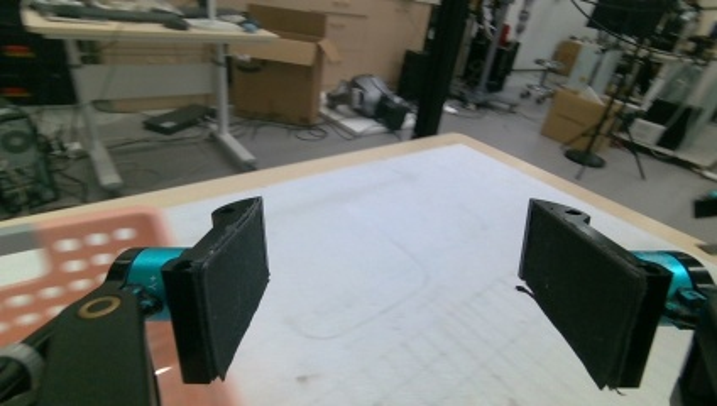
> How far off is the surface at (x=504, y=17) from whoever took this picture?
It's about 3.341 meters away.
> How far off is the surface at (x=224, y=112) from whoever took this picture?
It's about 1.905 meters away.
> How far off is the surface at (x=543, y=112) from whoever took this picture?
It's about 3.461 meters away.
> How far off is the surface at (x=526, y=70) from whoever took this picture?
It's about 4.051 meters away.
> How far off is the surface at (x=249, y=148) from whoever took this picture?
It's about 2.016 meters away.
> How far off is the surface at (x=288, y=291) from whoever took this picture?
It's about 0.311 meters away.
